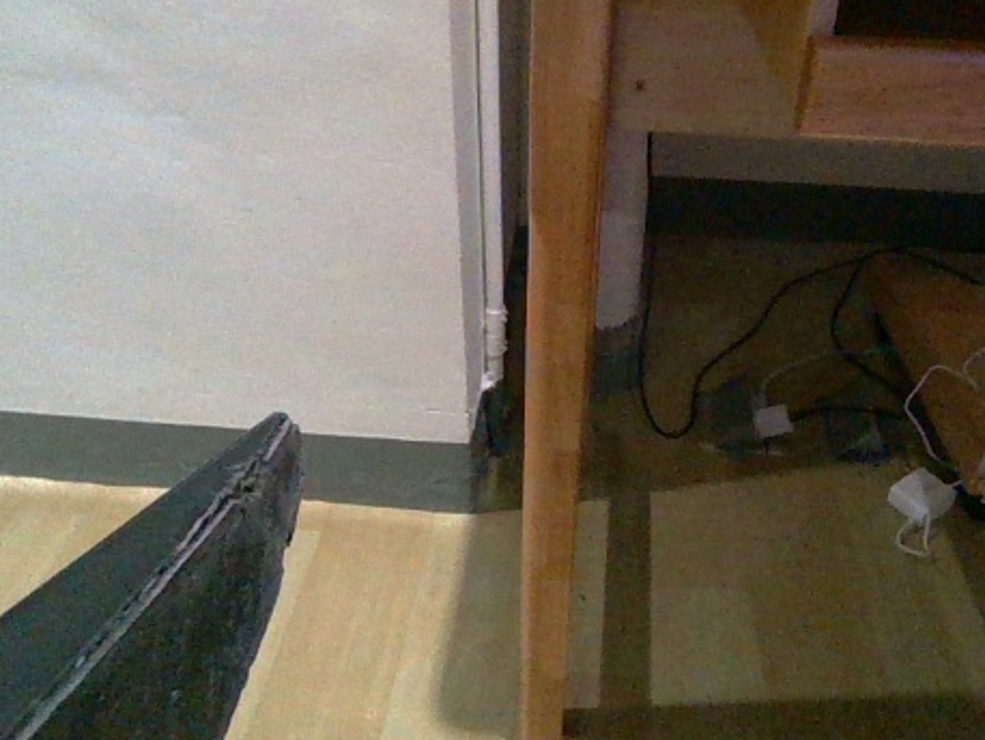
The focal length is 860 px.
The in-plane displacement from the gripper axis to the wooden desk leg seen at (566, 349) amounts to 0.007m to the left and 0.234m down.
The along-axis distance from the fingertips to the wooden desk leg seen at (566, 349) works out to 0.354m.
